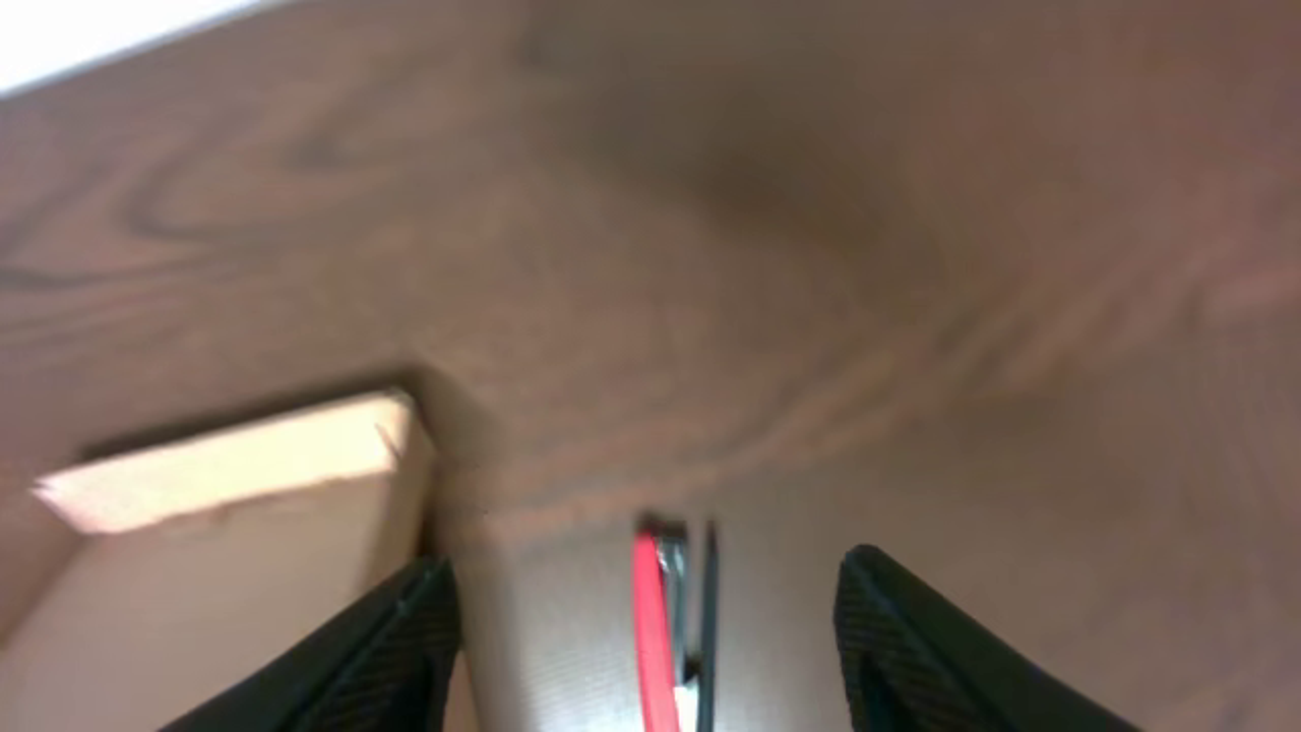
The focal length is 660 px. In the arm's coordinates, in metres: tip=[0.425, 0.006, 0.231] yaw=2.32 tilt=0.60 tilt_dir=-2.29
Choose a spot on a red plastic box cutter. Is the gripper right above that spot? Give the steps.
Red plastic box cutter: pixel (675, 672)
Spot straight below the gripper: (679, 514)
Offset right in the picture ~ -0.002 m
Offset up in the picture ~ -0.075 m
Picture right, in the arm's axes = (cos(yaw), sin(yaw)) = (cos(2.32), sin(2.32)) = (-0.681, 0.732)
Picture up, in the arm's axes = (-sin(yaw), cos(yaw)) = (-0.732, -0.681)
Move = offset right * picture right + offset up * picture up = -0.002 * (-0.681, 0.732) + (-0.075) * (-0.732, -0.681) = (0.056, 0.050) m
Target = tip + move = (0.425, 0.006) + (0.056, 0.050) = (0.481, 0.056) m
Distance to move = sqrt(0.056**2 + 0.050**2) = 0.075 m
Lined up (within 0.02 m)? 0.075 >= 0.02, so no
